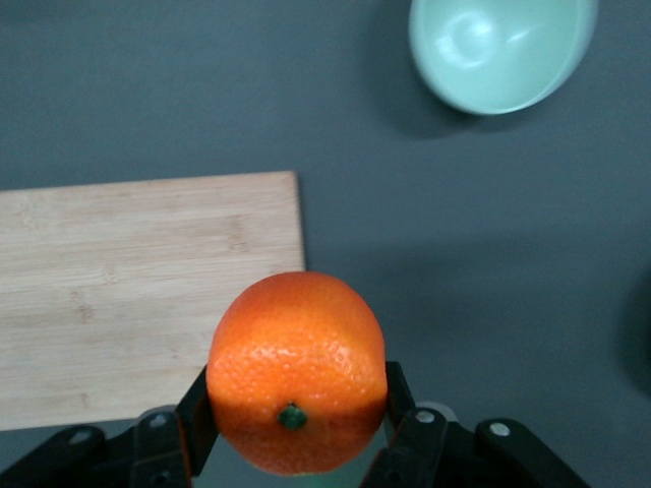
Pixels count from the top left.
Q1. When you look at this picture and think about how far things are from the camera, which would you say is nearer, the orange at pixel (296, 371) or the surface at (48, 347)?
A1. The orange at pixel (296, 371) is nearer the lens.

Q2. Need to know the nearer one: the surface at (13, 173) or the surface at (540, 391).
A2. The closer one is the surface at (13, 173).

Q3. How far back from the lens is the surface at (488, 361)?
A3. Around 16.8 in.

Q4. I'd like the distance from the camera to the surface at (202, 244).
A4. About 14.3 in.

